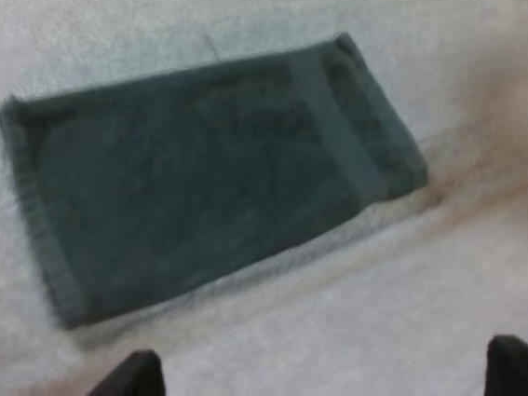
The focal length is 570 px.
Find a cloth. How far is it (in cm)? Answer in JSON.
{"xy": [161, 184], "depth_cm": 34.8}
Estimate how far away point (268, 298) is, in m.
0.360
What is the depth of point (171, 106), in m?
0.363
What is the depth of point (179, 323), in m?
0.332
